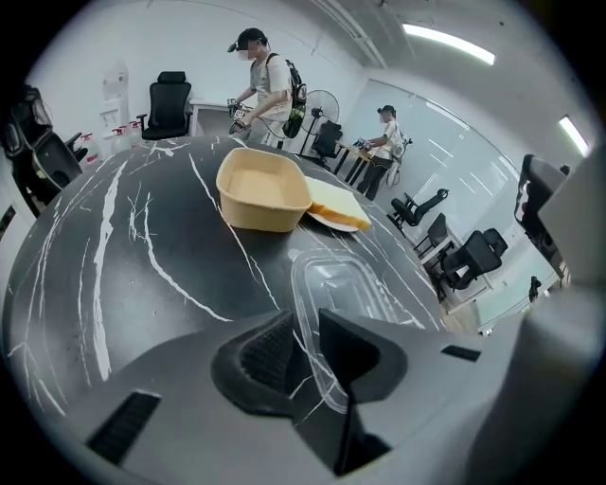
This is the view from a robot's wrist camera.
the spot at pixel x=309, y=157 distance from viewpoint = 3.026 meters.
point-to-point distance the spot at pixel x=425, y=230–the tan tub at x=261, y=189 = 2.989 meters.
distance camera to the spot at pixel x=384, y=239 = 0.290 meters.
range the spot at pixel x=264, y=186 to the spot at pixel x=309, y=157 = 3.360 meters.
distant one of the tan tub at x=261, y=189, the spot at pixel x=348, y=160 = The spot at pixel x=348, y=160.
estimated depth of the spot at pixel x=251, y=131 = 1.111 meters.
